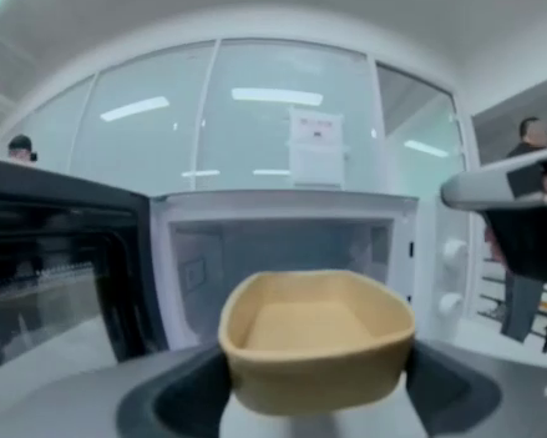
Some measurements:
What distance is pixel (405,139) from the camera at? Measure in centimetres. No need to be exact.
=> 120 cm
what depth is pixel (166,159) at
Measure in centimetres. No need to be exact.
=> 103 cm
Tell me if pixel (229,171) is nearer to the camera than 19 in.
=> no
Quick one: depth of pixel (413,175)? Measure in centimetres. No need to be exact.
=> 118 cm
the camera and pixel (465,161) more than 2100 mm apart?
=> no
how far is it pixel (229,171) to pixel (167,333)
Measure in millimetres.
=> 913 mm
